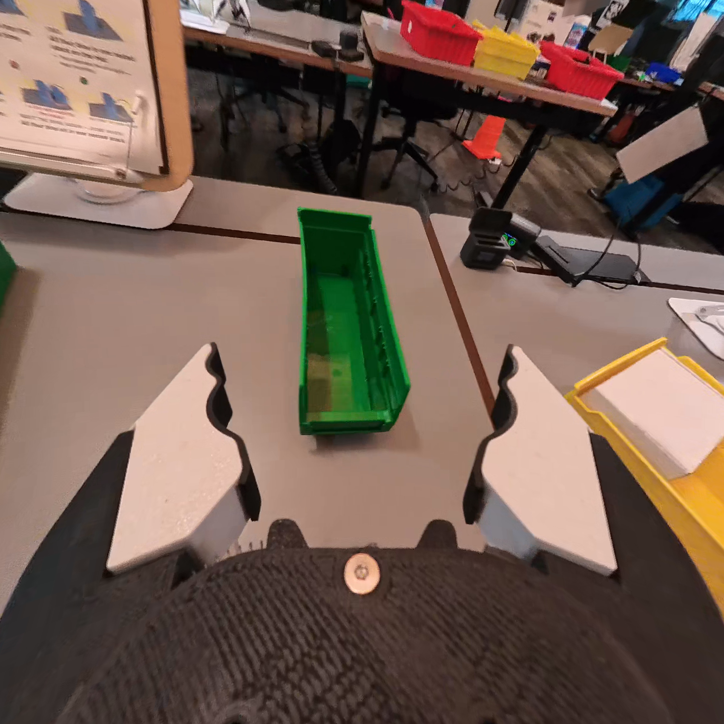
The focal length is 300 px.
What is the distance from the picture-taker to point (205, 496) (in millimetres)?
65

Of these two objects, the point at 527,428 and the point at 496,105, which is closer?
the point at 527,428

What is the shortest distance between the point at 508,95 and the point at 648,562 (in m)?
2.088

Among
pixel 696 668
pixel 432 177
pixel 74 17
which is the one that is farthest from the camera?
pixel 432 177

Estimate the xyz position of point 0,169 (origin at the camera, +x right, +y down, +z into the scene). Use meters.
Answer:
(-0.581, -0.310, 0.488)

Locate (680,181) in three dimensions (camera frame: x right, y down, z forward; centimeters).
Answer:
(239.5, -135.8, 228.2)

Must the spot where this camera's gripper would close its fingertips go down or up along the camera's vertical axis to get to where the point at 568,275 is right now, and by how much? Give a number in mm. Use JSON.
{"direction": "up", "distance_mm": 164}

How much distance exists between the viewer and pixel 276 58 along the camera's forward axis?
1.295 meters

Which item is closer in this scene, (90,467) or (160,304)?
(90,467)

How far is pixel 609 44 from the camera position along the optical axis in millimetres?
3124

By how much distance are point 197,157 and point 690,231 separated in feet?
13.781

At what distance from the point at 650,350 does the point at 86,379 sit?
68.9 cm

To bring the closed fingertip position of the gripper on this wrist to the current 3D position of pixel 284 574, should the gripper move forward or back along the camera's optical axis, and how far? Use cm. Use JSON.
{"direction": "back", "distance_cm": 10.3}

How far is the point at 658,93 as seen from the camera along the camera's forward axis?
3.471 meters

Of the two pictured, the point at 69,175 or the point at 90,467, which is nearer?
the point at 90,467

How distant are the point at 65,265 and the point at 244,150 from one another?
220.2 centimetres

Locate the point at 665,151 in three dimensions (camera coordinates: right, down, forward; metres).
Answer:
(2.210, -1.537, 2.212)

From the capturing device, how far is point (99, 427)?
0.306 meters

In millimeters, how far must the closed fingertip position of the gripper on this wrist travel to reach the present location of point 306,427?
178

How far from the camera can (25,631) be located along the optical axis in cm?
4.6

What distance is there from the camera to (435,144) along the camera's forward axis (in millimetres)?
2845

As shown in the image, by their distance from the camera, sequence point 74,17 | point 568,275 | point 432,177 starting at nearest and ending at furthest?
point 74,17 → point 568,275 → point 432,177

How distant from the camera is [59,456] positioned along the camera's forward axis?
0.936 ft

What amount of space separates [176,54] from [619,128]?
223.20 inches

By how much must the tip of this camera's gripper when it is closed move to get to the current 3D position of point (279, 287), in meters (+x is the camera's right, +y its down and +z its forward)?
(-0.126, -0.100, 0.310)

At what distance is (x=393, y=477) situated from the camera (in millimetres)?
336

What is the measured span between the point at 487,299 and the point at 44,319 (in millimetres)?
637
